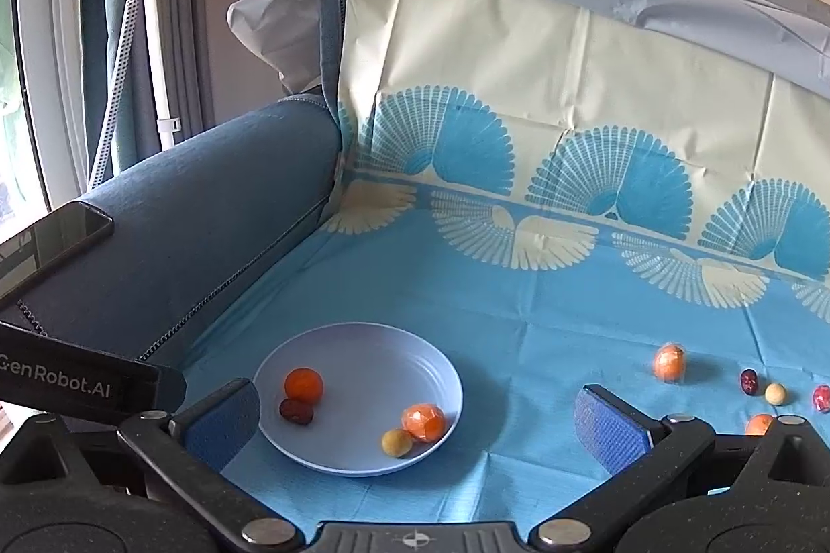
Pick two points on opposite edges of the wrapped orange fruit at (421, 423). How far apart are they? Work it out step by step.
Real size ≈ 4.1 cm
Opposite edges: (401, 423), (448, 423)
Apparent size = 448 - 401 = 47 px
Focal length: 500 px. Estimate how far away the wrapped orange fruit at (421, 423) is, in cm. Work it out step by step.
Distance = focal length · real size / apparent size = 500 · 4.1 / 47 = 43.6 cm
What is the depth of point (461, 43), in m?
0.734
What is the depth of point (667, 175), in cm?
71.4
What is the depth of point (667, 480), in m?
0.069
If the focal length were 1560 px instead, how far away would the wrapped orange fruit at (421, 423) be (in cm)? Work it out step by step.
Distance = focal length · real size / apparent size = 1560 · 4.1 / 47 = 136.1 cm
